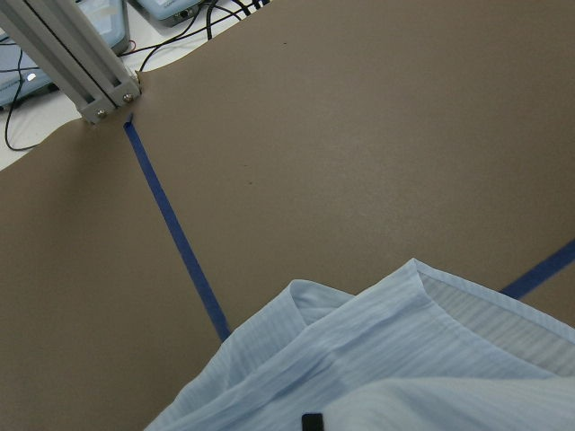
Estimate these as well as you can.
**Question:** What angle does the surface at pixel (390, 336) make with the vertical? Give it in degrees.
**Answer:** ~87 degrees

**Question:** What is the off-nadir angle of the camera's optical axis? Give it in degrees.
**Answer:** ~35 degrees

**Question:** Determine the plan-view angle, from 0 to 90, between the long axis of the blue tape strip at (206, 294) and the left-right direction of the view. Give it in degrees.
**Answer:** ~61 degrees

